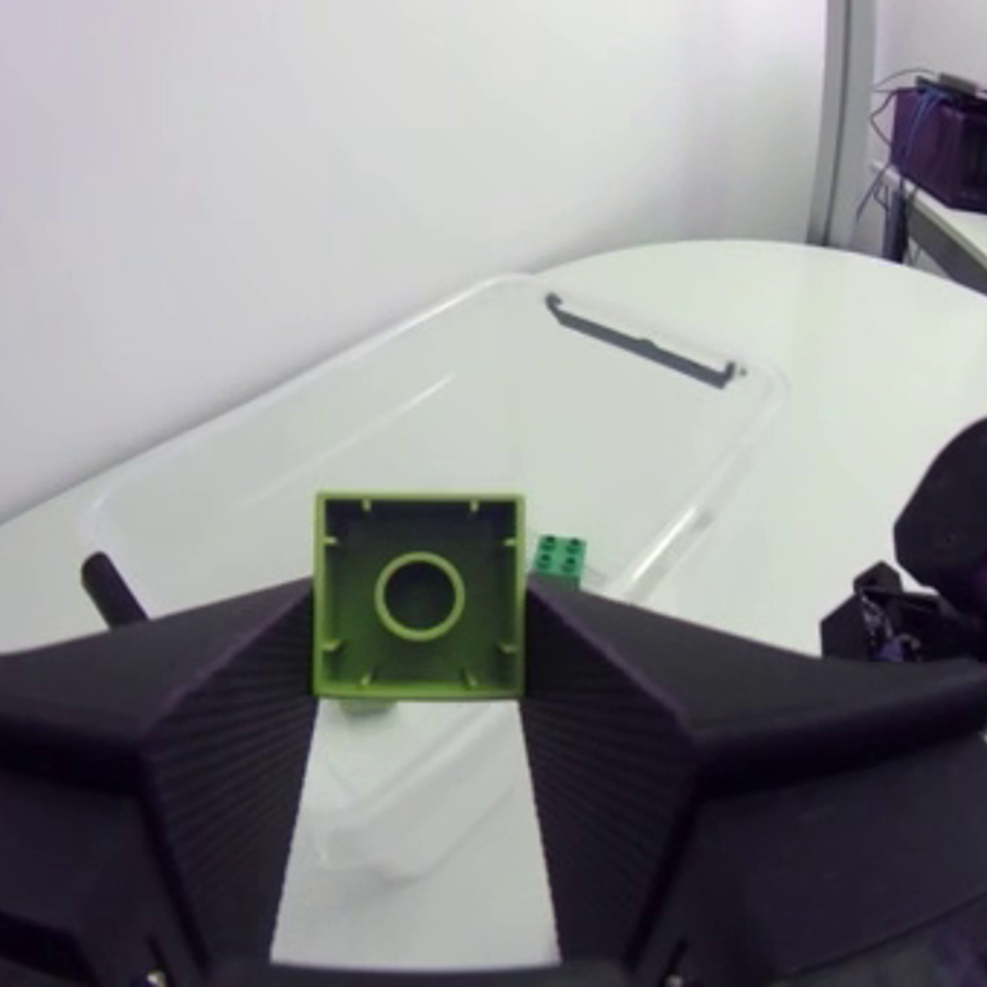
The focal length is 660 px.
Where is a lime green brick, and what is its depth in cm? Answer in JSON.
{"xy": [419, 596], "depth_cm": 10.0}
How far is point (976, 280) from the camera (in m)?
0.880
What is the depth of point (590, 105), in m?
0.734
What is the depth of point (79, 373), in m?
0.519
